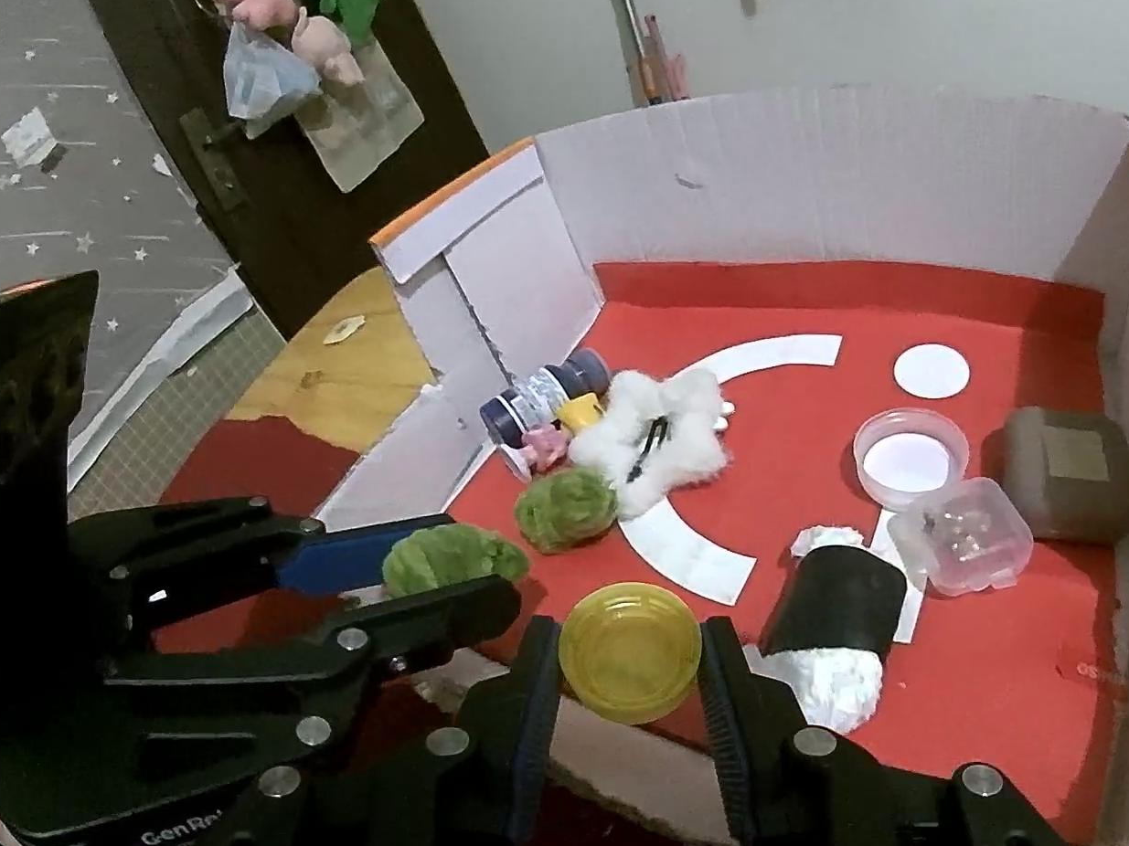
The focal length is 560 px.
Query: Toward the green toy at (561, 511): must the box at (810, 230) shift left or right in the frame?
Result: Left
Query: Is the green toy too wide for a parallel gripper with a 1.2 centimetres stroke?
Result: Yes
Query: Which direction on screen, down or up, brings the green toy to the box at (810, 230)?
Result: Up
